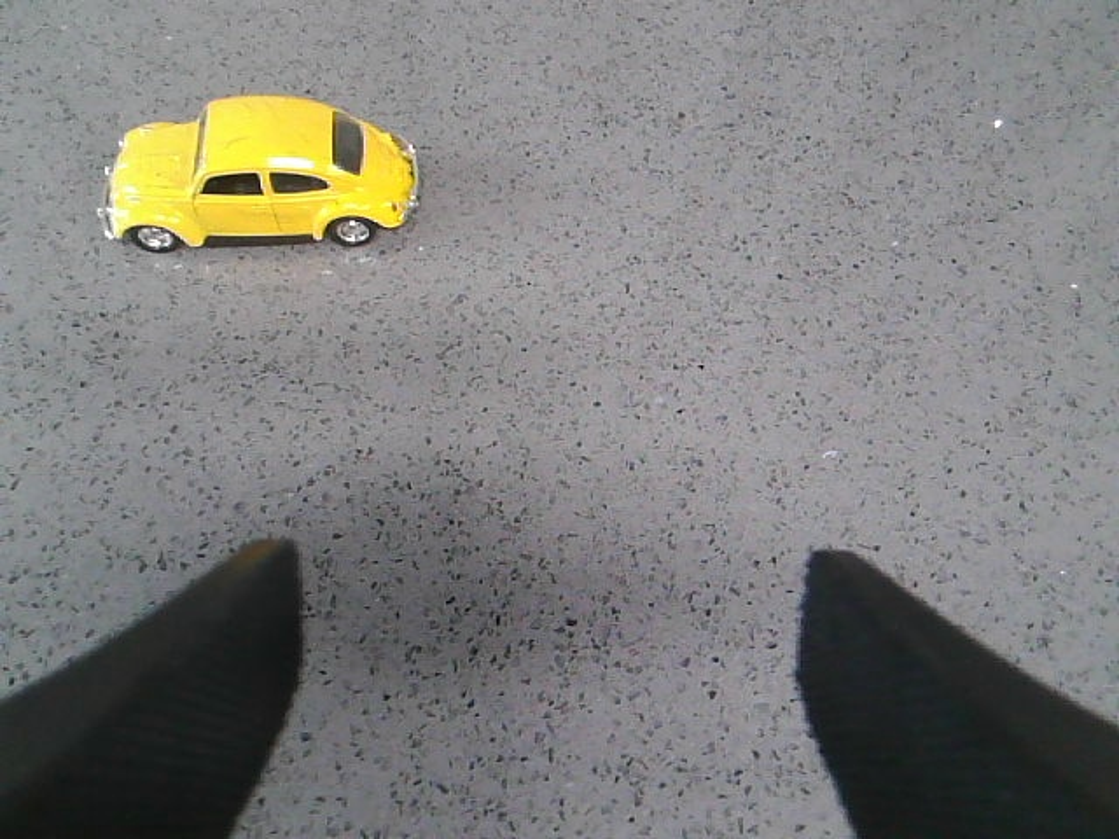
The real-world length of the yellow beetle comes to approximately 0.106m.
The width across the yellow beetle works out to 0.048m.
